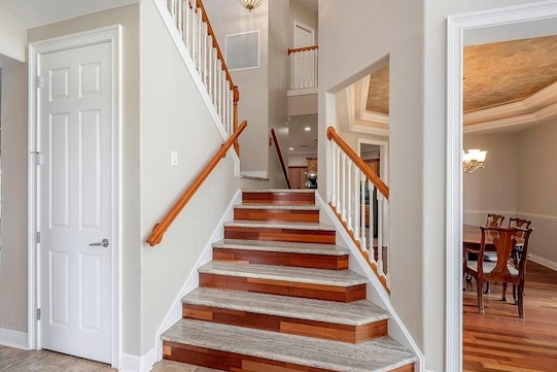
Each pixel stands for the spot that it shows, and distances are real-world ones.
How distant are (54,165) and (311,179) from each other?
814cm

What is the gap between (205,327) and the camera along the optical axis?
2317 millimetres

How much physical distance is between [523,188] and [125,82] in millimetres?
7234

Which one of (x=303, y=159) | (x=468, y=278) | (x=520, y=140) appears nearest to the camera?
(x=468, y=278)

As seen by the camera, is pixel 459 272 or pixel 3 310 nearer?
pixel 459 272

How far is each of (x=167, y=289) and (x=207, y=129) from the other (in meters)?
1.60

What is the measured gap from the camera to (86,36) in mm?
2212

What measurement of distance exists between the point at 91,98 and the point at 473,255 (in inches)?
188

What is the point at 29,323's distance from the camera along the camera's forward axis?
2.30 m

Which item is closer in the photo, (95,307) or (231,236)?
(95,307)

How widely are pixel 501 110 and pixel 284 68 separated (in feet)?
13.2

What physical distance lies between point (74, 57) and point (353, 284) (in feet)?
9.27

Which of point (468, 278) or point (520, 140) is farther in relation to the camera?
point (520, 140)

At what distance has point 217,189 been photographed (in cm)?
320

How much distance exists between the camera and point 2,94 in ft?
8.19

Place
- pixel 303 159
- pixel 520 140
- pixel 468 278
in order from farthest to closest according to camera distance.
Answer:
pixel 303 159, pixel 520 140, pixel 468 278

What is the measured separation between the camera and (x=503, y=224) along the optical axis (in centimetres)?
633

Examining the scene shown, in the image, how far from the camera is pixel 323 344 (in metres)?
2.09

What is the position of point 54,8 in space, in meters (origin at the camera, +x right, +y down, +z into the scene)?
(-1.67, -1.31, 2.21)

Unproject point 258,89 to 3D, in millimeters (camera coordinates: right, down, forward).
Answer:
(-351, -1685, 5272)

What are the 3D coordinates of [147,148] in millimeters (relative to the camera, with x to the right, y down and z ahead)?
(-951, -266, 2139)

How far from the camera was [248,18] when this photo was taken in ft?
17.7

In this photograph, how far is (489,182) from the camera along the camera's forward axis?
6.54m
